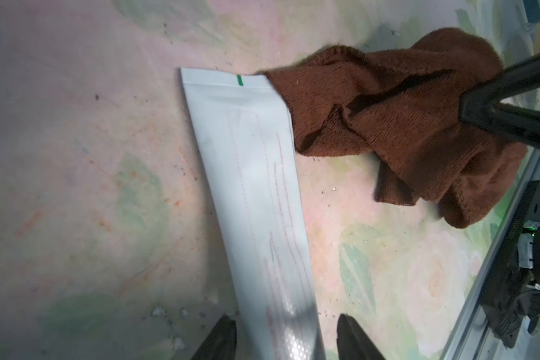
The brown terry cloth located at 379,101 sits 0.122 metres from the gripper's fingertips.
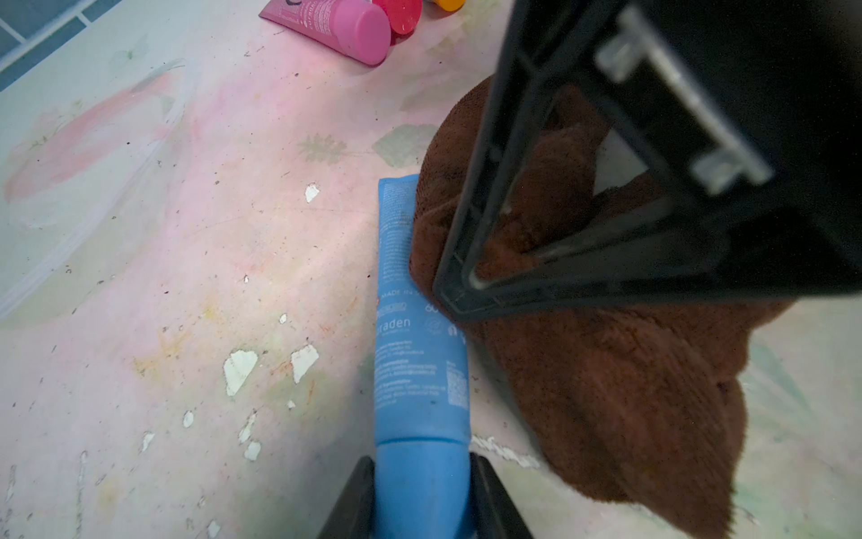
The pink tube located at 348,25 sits 0.217 metres from the gripper's fingertips.
